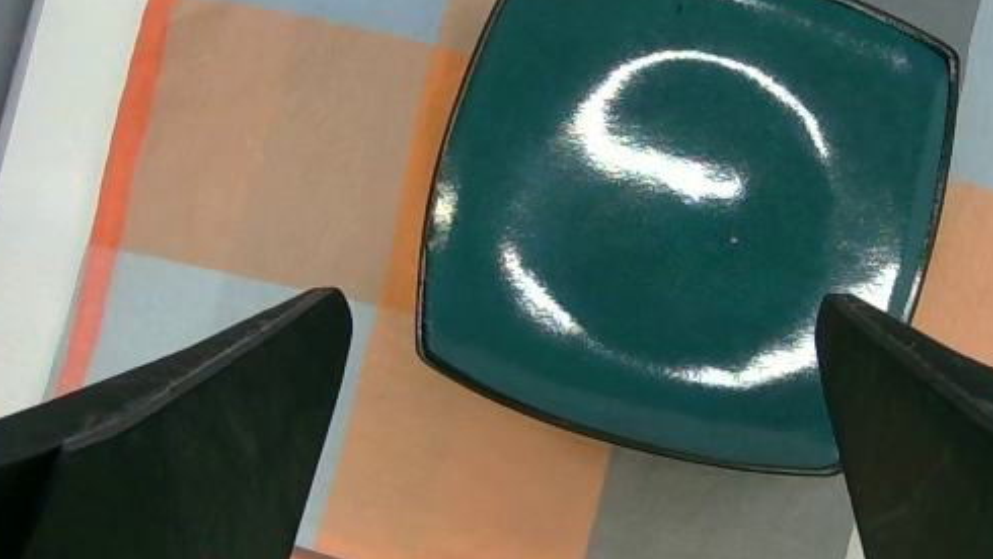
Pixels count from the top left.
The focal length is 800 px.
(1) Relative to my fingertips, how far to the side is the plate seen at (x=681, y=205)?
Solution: 3 cm right.
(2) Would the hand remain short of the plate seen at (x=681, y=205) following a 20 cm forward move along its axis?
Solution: No.
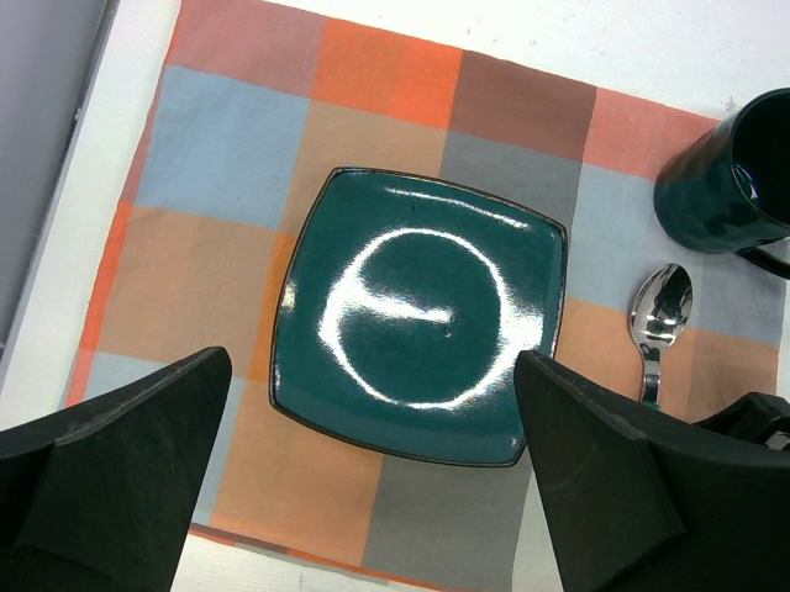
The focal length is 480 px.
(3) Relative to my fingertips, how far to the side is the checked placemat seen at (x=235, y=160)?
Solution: 11 cm left.
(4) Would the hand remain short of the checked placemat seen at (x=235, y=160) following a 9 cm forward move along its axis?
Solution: Yes.
